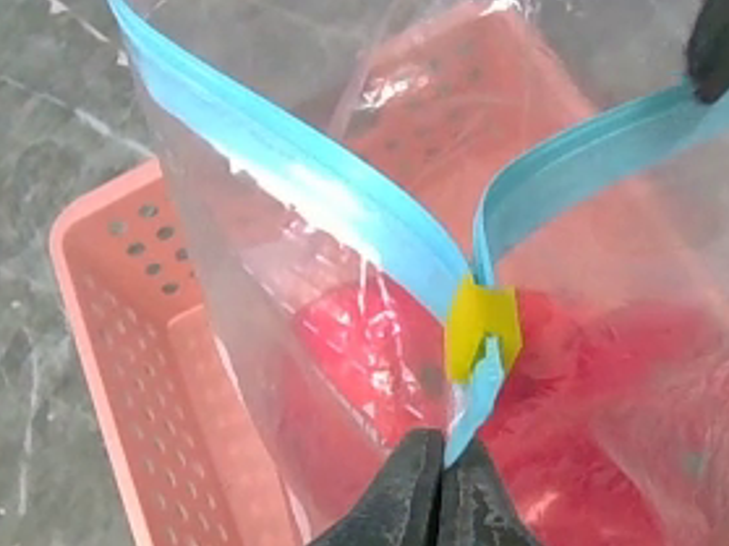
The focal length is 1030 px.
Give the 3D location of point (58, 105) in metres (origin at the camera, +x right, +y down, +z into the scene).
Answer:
(-0.165, -0.090, 0.589)

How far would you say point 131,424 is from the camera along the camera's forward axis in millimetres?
386

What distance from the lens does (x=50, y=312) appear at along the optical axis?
20.33 inches

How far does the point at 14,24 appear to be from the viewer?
0.634m

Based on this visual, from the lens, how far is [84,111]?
1.905 feet

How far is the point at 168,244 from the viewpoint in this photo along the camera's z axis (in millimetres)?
452

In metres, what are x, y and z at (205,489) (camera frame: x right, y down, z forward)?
(-0.063, 0.087, 0.414)

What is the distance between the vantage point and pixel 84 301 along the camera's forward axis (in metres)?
0.411

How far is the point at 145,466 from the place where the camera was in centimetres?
37.4

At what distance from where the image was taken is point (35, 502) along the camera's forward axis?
0.465 meters

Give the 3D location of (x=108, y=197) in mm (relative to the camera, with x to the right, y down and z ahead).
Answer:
(-101, -30, 427)

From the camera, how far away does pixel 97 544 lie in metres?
0.445
